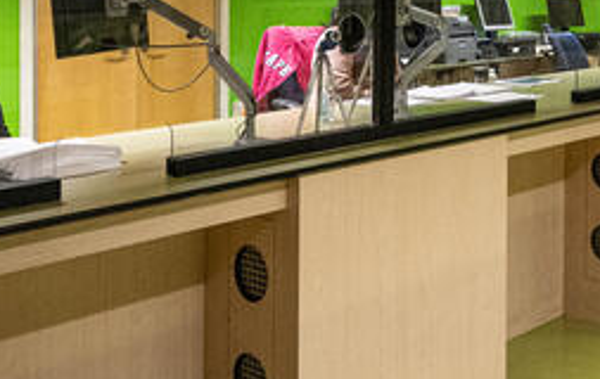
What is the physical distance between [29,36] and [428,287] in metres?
1.57

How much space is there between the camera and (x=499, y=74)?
4.87 m

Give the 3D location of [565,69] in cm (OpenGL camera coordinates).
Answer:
(131, 59, -511)

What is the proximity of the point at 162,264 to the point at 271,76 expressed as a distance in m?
0.72

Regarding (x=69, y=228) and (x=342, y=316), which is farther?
(x=342, y=316)

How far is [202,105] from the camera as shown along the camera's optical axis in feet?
11.1

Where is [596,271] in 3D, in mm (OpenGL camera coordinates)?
(1422, -397, -5005)

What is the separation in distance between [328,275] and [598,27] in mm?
2423

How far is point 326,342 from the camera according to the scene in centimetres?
332

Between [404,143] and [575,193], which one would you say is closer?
[404,143]

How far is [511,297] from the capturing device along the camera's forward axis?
488 cm

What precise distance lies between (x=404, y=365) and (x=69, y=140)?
1.33 meters

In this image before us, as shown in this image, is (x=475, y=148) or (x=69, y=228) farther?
(x=475, y=148)

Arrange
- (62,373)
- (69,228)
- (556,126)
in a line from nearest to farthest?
(69,228) → (62,373) → (556,126)

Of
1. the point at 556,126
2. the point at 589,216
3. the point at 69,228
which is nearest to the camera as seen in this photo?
the point at 69,228

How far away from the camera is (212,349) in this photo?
3.59 m

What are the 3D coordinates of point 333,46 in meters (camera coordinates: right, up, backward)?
(0.12, 0.50, -3.72)

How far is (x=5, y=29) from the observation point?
2.86 metres

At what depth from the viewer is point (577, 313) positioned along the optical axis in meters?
5.12

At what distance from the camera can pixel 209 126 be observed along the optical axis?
11.1ft

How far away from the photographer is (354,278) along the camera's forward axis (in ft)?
11.1

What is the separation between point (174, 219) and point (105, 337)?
571 mm

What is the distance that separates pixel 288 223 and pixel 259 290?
0.27m
